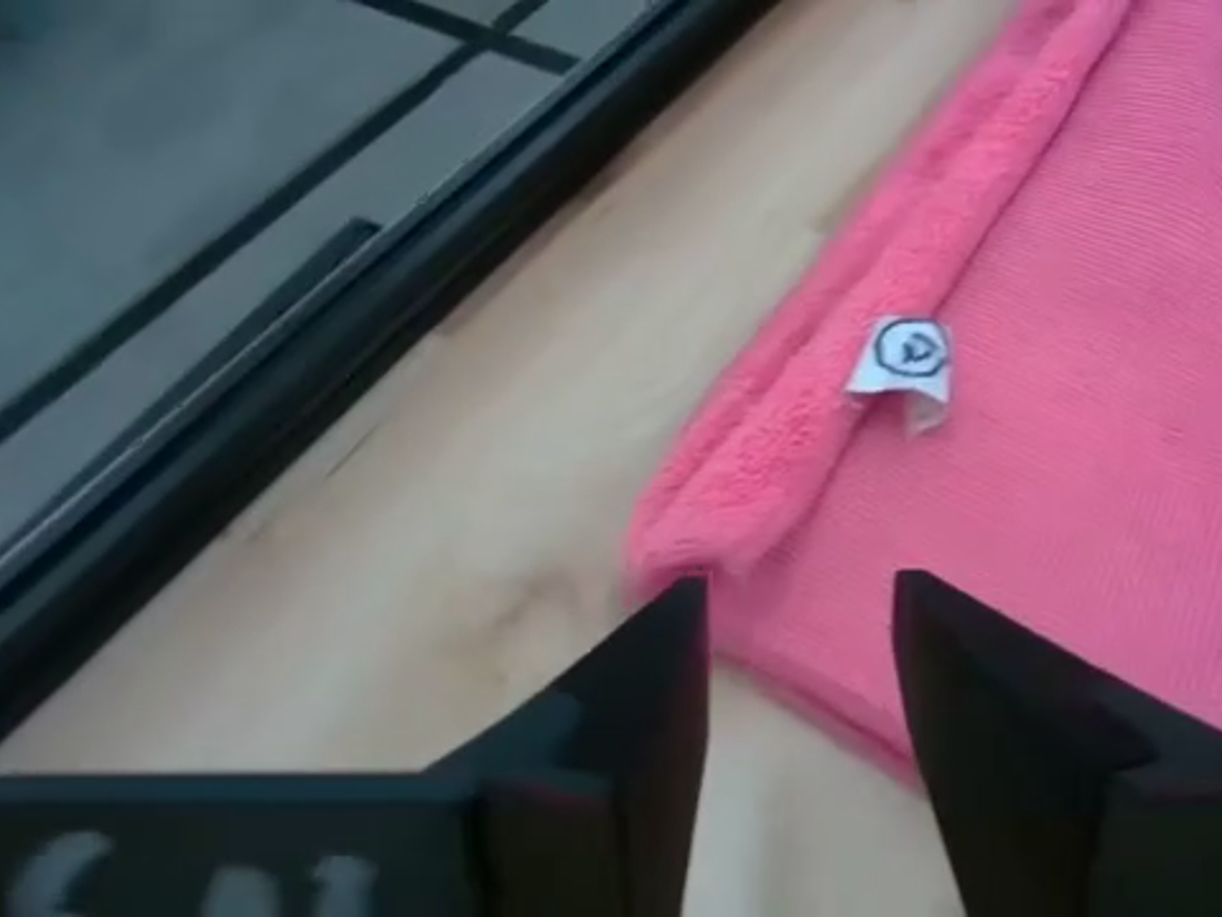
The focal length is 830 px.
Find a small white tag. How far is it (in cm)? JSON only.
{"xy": [902, 368], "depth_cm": 19.6}
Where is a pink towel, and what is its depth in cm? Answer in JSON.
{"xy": [1174, 212], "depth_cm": 22.6}
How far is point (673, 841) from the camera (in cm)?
7.9
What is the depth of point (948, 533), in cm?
18.3
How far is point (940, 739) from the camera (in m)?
0.09
